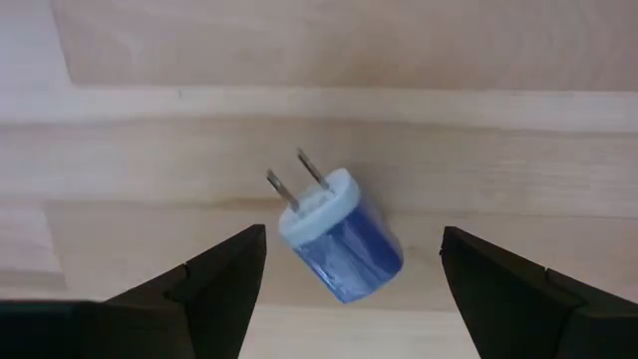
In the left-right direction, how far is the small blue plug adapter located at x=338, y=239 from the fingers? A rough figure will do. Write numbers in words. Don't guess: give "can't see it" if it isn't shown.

left: five millimetres

